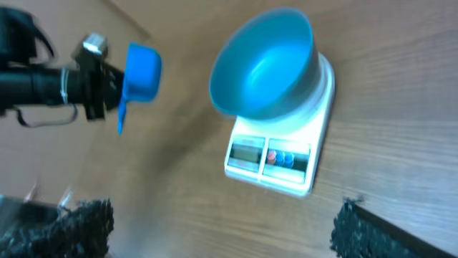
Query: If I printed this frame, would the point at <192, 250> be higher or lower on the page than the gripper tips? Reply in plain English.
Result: The point at <192, 250> is lower in the frame.
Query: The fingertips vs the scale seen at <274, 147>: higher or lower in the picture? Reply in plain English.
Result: In the picture, the fingertips appear lower than the scale seen at <274, 147>.
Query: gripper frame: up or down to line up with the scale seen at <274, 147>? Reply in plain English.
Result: In the gripper's own frame, pointing straight at the scale seen at <274, 147> requires the gripper to move down.
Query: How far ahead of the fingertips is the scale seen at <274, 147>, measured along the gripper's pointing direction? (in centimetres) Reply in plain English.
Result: Along where the gripper points, the separation between its tips and the scale seen at <274, 147> is 22.6 centimetres.
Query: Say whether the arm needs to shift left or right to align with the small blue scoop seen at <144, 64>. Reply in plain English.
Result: From the hand's current position, the small blue scoop seen at <144, 64> is to the left.
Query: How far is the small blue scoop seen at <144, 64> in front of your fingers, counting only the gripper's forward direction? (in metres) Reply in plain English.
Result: Ignoring sideways offset, the small blue scoop seen at <144, 64> is ahead of the fingertips along the approach axis by 0.265 metres.
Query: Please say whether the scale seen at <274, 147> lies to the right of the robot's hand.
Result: Yes
